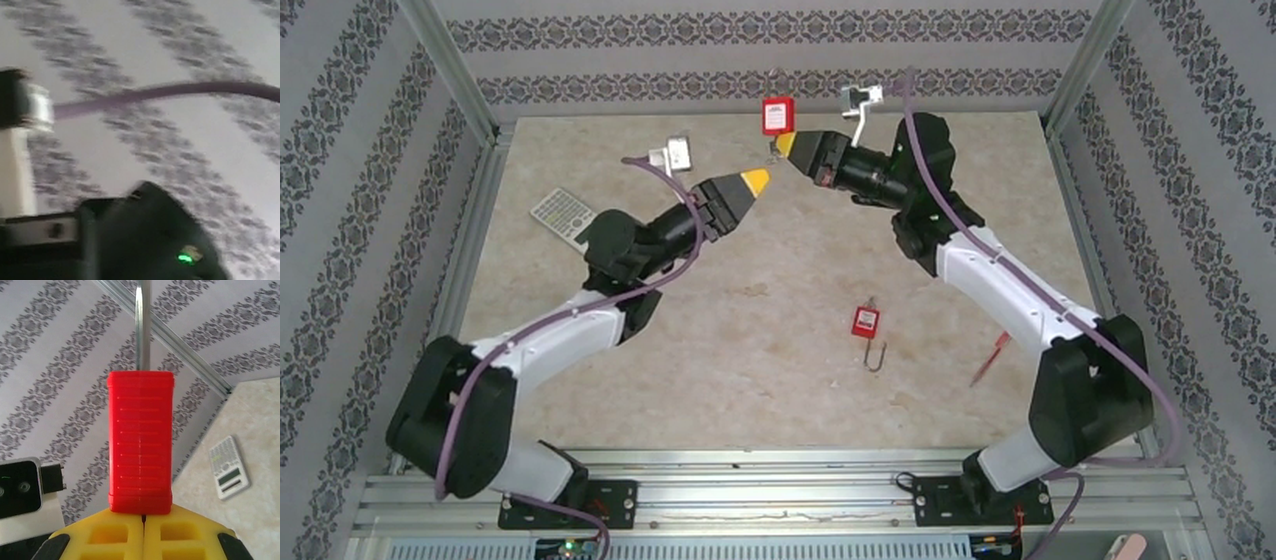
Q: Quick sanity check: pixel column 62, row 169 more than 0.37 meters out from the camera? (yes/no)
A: Yes
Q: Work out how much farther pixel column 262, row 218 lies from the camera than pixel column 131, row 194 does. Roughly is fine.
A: Around 0.49 meters
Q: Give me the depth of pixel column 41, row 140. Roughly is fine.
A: Around 0.73 meters
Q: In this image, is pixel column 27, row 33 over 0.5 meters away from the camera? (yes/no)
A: Yes
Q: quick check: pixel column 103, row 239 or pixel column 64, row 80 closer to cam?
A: Pixel column 103, row 239
